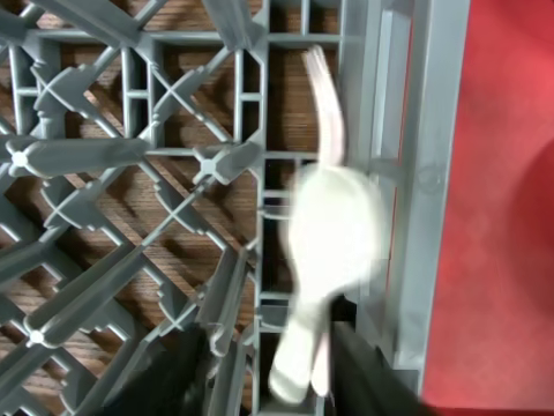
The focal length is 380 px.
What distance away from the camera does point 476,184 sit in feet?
0.633

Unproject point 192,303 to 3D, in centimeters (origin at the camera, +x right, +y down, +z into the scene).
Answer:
(-4.5, 5.0, 19.7)

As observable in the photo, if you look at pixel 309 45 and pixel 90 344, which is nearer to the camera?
pixel 309 45

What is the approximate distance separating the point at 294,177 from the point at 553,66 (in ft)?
0.446

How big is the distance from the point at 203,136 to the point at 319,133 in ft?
0.187

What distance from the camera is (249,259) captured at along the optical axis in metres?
0.187

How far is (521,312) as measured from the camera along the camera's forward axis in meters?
0.207

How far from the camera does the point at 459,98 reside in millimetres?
185

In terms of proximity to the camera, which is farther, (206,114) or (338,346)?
(206,114)

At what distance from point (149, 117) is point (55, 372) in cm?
15.4

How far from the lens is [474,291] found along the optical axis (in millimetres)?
205

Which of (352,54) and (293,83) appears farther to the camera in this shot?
(293,83)

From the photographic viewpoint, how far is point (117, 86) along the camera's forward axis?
0.599ft

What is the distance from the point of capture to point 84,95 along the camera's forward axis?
18.1 centimetres

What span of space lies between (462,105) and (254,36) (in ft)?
0.349

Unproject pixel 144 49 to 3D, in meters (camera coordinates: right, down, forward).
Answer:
(-0.061, -0.074, 0.172)

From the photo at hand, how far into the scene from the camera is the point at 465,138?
188mm
